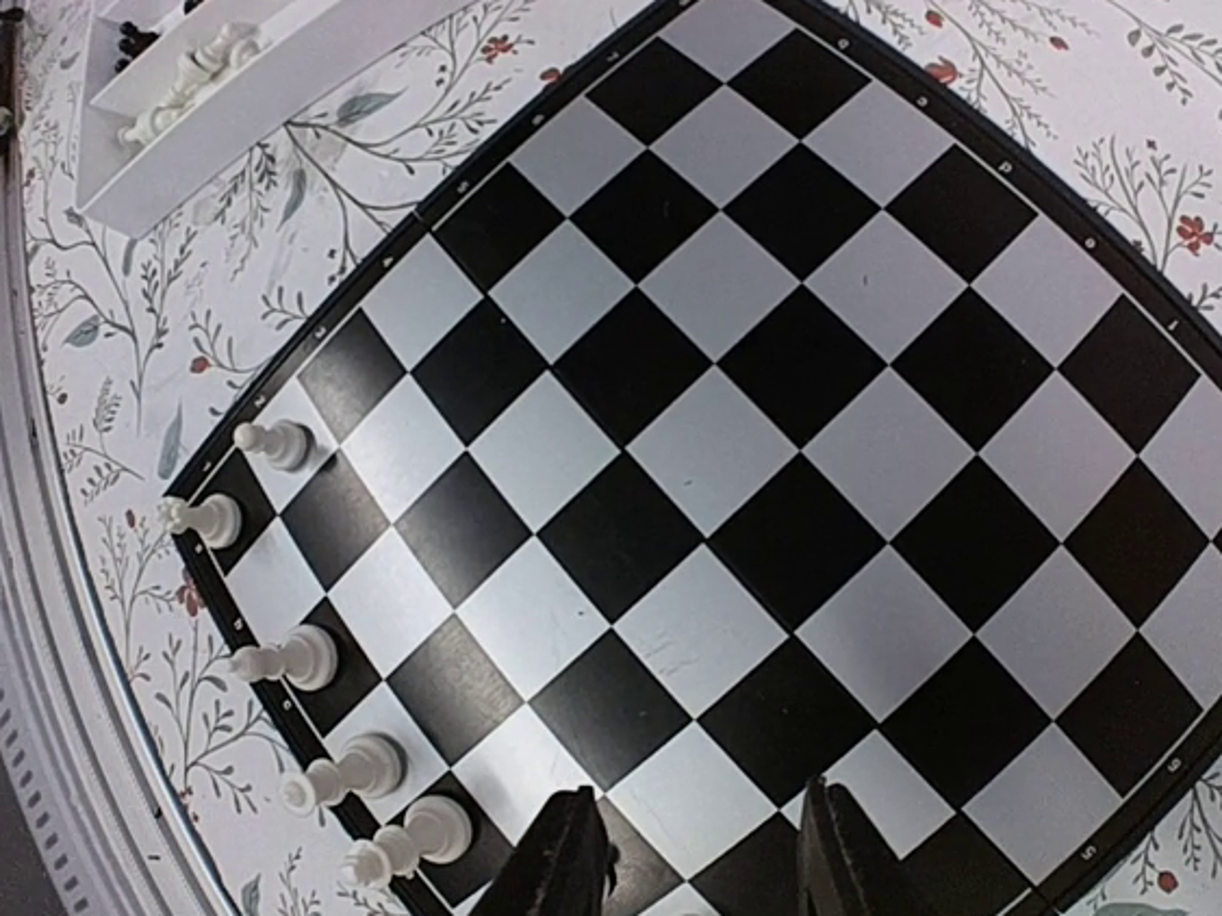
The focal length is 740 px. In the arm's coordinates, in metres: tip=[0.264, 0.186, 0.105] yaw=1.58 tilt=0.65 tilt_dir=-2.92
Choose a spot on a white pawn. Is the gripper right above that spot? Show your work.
White pawn: at (435, 834)
Going straight down, the gripper lands at: (750, 717)
Error right in the image ≈ -0.081 m
Error up in the image ≈ -0.034 m
Image right, in the arm's axes = (cos(yaw), sin(yaw)) = (cos(1.58), sin(1.58)) = (-0.009, 1.000)
Image up, in the arm's axes = (-sin(yaw), cos(yaw)) = (-1.000, -0.009)
Move = error right × image right + error up × image up = -0.081 × (-0.009, 1.000) + (-0.034) × (-1.000, -0.009) = (0.035, -0.081) m
New position = tip + move = (0.264, 0.186) + (0.035, -0.081) = (0.299, 0.105) m
Distance to move = √(0.035² + (-0.081)²) = 0.088 m
Lined up (within 0.02 m)? 0.088 ≥ 0.02, so no
